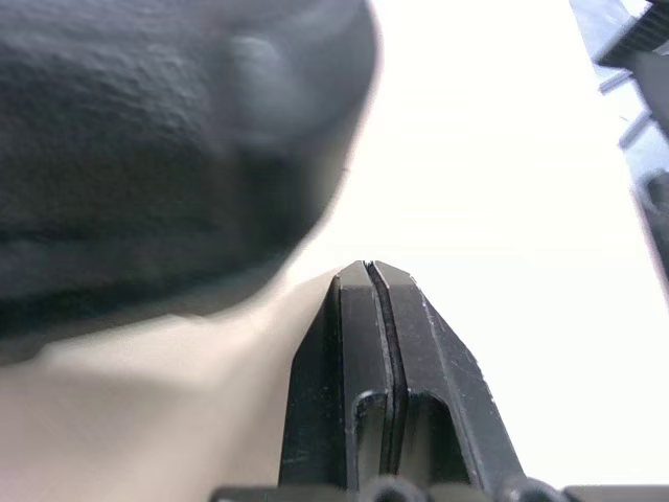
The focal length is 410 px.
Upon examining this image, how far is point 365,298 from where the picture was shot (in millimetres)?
75

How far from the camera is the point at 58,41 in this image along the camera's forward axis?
80 mm

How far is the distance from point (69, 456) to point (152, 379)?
0.058 ft

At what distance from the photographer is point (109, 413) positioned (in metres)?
0.075

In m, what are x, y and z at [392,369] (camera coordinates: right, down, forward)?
(0.009, 0.018, 0.063)

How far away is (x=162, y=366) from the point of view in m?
0.081

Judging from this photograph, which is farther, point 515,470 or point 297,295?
point 297,295

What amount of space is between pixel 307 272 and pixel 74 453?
0.055 metres

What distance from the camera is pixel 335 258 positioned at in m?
0.097

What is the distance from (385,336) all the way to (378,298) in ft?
0.034

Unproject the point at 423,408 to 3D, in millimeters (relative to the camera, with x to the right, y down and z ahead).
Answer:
(13, 23, 60)

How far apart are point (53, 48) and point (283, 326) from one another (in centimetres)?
7.1

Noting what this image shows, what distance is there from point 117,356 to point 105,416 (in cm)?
1.1

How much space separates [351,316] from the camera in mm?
70

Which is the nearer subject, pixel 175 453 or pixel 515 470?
pixel 515 470

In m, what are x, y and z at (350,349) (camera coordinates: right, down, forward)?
(0.003, 0.015, 0.064)

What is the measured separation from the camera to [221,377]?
8.4cm

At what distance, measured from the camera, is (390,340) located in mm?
68

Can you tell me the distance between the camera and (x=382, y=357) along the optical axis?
6.4cm

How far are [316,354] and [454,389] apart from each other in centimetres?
2.2
